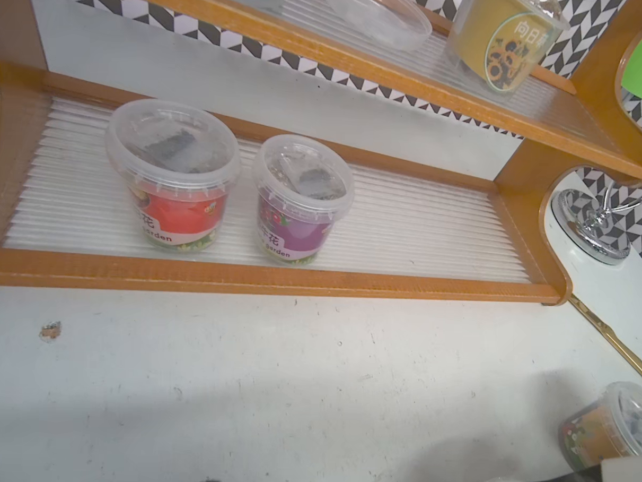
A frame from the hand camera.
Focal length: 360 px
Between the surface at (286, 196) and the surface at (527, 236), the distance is 13.3 inches.
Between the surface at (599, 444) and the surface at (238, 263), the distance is 12.4 inches.
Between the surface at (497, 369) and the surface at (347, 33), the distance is 11.2 inches.
